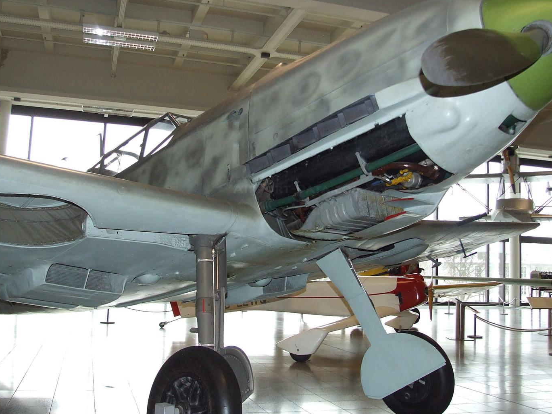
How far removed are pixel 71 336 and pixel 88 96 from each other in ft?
28.2

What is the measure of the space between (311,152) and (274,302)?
676 cm

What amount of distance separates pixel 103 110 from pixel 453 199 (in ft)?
48.1

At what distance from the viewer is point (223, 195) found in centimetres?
372

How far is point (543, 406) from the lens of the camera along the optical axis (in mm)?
5484

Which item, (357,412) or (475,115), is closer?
(475,115)

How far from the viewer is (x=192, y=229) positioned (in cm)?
341

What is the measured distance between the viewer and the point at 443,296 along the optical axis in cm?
1373

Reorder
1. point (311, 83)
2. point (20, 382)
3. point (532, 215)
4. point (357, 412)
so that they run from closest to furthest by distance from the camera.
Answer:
point (311, 83), point (357, 412), point (20, 382), point (532, 215)

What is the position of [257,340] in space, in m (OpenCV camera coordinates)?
(-0.34, 2.56, 10.85)

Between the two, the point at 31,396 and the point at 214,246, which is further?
the point at 31,396

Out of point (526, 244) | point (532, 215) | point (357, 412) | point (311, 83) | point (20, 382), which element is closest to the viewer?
point (311, 83)

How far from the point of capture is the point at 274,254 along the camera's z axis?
391 cm

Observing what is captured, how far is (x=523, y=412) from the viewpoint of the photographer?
5179 mm

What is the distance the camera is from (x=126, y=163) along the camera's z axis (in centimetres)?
517

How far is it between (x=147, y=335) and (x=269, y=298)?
5894mm

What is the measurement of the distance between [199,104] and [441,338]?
1015 centimetres

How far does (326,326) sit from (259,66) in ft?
31.2

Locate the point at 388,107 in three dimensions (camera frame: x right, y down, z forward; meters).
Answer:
(0.58, -0.51, 2.85)

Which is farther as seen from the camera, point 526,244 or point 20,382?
point 526,244

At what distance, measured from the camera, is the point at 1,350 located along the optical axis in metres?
8.35

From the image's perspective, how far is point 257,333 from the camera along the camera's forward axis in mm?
11881

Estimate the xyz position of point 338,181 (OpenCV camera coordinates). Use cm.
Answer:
(35, -15, 311)
